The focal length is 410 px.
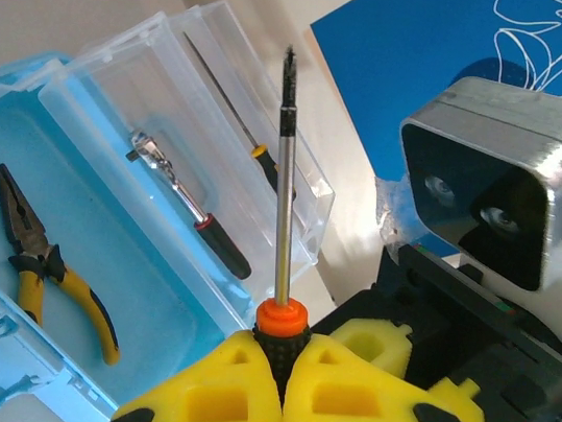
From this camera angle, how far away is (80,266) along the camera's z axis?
31.1cm

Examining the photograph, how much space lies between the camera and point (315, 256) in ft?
1.28

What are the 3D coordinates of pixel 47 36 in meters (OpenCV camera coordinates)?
(-0.206, -0.154, 0.355)

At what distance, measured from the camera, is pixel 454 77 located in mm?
571

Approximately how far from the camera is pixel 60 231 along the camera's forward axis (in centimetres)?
30.6

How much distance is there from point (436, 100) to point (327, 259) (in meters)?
0.65

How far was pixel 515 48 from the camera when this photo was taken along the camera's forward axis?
534mm

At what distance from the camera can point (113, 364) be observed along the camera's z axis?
0.30 meters

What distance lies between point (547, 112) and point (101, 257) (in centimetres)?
32.1

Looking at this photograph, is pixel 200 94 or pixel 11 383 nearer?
pixel 11 383

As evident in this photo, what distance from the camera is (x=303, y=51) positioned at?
2.041 ft

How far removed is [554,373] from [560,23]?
0.56 metres

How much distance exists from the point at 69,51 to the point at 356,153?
1.401ft

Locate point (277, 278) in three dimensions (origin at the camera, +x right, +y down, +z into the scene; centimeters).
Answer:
(-0.1, 1.4, 8.8)

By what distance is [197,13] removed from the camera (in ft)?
1.11

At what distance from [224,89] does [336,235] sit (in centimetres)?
41.5

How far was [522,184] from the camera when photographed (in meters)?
0.09

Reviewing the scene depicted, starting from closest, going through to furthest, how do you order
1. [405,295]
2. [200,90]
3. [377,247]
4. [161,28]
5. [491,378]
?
[491,378]
[405,295]
[161,28]
[200,90]
[377,247]

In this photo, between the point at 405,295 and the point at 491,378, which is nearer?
the point at 491,378

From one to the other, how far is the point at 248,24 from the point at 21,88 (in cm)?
46.1

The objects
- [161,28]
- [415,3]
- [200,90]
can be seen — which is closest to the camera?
[161,28]

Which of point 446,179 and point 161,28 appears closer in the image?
point 446,179

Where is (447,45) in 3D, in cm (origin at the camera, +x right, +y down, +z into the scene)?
(22.8, -22.6, 55.8)
